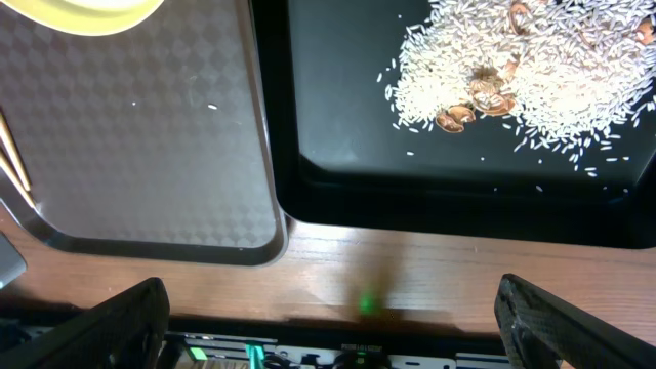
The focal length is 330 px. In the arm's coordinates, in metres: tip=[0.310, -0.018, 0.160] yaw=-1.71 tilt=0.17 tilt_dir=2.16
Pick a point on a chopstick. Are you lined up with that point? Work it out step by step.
Chopstick: pixel (18, 164)
Going straight down, the gripper lands at: (356, 109)
Error right in the image ≈ -0.327 m
Error up in the image ≈ -0.071 m
Image right, in the arm's axes = (cos(yaw), sin(yaw)) = (cos(-1.71), sin(-1.71)) = (-0.139, -0.990)
Image up, in the arm's axes = (-sin(yaw), cos(yaw)) = (0.990, -0.139)
Move = error right * image right + error up * image up = -0.327 * (-0.139, -0.990) + (-0.071) * (0.990, -0.139) = (-0.025, 0.334) m
Target = tip + move = (0.310, -0.018) + (-0.025, 0.334) = (0.285, 0.316) m
Length of the move = sqrt((-0.025)^2 + 0.334^2) = 0.335 m
Lined up (within 0.02 m)? 0.335 >= 0.02, so no
